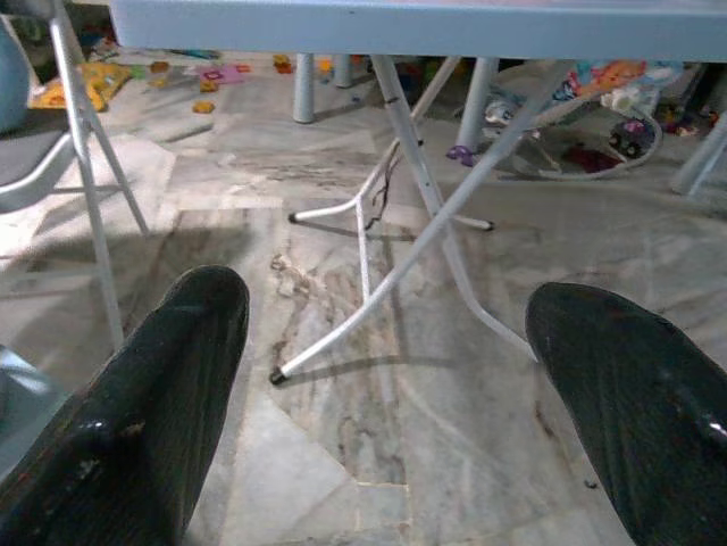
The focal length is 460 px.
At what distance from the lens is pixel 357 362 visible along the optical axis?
3.234ft

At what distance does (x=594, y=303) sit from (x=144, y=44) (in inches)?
18.06

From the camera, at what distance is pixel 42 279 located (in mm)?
1104

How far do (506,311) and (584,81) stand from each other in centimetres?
107.3

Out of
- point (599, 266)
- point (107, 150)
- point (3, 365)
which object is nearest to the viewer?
point (3, 365)

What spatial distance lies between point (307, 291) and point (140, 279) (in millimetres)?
412

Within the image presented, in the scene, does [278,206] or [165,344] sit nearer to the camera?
[165,344]

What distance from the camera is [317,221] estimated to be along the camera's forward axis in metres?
1.331

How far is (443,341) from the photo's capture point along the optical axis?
104.0 centimetres

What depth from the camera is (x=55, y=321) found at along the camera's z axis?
3.324 ft

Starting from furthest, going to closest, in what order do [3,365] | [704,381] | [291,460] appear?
[291,460], [3,365], [704,381]

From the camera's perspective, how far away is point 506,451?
863mm

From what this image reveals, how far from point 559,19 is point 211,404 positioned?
47.4 centimetres

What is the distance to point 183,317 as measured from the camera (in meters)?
0.074

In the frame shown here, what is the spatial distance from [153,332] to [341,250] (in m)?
1.175

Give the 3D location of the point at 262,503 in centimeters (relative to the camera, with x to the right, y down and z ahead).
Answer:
(-17.8, 39.2, 77.5)

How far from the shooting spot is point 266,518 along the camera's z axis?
758 millimetres

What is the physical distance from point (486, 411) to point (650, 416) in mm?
914

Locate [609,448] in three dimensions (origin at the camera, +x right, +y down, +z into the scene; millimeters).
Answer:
(39, 29, 75)

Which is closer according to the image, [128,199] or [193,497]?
[193,497]

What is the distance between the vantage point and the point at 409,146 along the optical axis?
2.386 feet

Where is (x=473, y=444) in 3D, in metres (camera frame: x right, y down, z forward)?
(0.199, 0.326, 0.869)
